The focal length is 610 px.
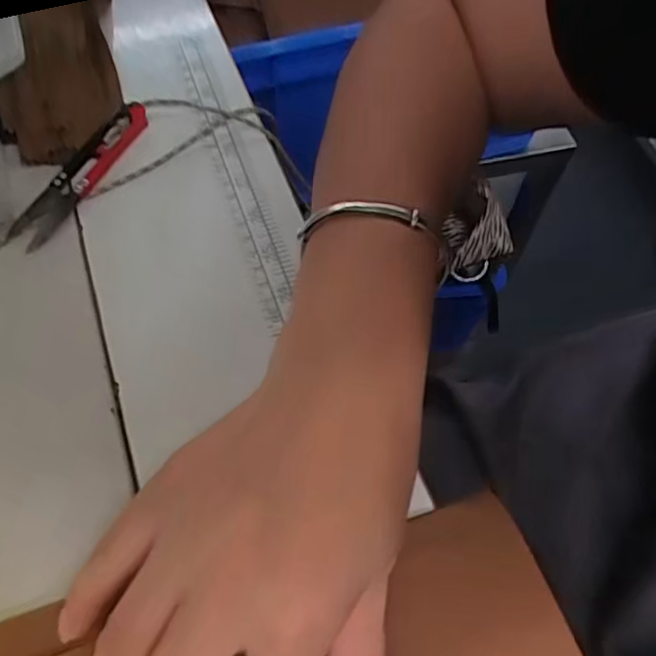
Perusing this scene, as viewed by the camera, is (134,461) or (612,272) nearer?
(134,461)

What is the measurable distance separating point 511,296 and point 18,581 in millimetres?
1187

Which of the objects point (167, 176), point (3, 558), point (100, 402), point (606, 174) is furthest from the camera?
point (606, 174)

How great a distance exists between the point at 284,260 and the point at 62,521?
5.97 inches

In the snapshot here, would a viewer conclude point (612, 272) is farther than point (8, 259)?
Yes

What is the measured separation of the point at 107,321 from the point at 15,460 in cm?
7.2

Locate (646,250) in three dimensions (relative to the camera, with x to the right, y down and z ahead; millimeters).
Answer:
(640, -155, 1236)

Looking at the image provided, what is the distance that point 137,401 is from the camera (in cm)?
26.8

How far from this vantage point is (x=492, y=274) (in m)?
0.791

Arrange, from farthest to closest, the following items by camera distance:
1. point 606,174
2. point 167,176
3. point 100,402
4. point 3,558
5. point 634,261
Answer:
point 634,261
point 606,174
point 167,176
point 100,402
point 3,558

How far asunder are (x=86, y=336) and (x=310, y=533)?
6.30 inches

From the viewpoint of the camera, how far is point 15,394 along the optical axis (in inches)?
10.67

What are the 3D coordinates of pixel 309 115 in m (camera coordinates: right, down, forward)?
(-0.016, -0.182, 0.528)

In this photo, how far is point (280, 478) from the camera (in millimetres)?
187

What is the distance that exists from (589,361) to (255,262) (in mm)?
259

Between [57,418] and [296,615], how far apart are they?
0.152m

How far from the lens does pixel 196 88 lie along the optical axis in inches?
14.23

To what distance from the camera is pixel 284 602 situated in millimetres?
169

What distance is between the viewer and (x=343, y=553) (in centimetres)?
18.0

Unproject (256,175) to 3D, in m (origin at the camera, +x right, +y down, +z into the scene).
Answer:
(-0.038, -0.081, 0.328)

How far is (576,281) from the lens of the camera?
1.315m

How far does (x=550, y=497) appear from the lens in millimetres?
382
